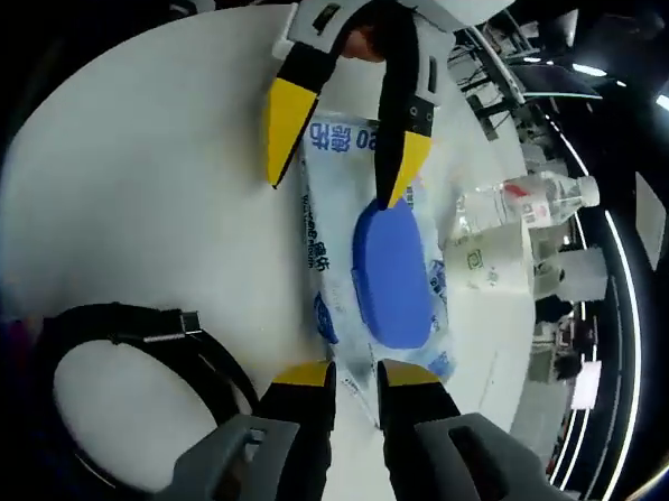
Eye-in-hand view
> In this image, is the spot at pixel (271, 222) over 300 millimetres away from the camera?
No
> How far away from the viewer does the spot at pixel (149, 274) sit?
I'd say 7.9 centimetres.
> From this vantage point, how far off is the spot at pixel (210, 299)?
9.4 centimetres from the camera.
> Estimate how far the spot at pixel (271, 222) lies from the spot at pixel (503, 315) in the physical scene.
~44.2 centimetres
